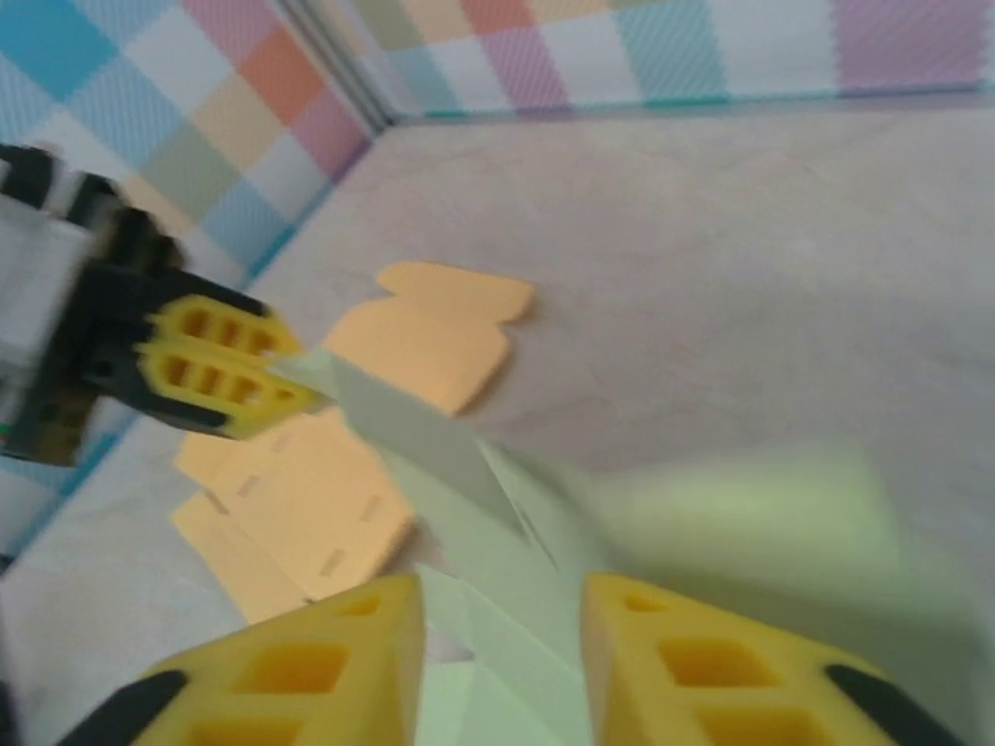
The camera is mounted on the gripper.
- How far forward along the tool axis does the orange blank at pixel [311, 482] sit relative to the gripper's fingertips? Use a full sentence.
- To be level with the orange blank at pixel [311, 482], the gripper must still advance 32.5cm.
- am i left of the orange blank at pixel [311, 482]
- Nope
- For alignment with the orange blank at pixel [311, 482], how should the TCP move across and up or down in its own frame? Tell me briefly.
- It's 14.4cm left and 21.5cm down.
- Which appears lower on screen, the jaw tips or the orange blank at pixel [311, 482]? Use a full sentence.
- The jaw tips are lower in the photo.
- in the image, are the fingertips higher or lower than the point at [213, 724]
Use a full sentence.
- In the image, the fingertips appear higher than the point at [213, 724].
